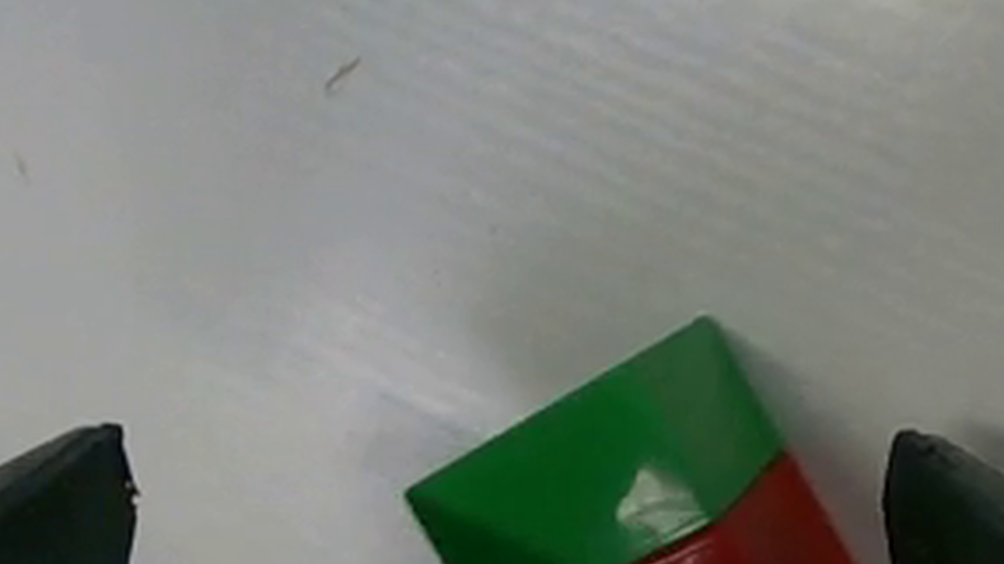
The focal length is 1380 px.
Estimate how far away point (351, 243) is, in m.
0.188
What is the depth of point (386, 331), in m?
0.188
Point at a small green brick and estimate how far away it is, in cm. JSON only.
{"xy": [613, 474], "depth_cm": 14.4}
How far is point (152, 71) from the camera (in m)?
0.196
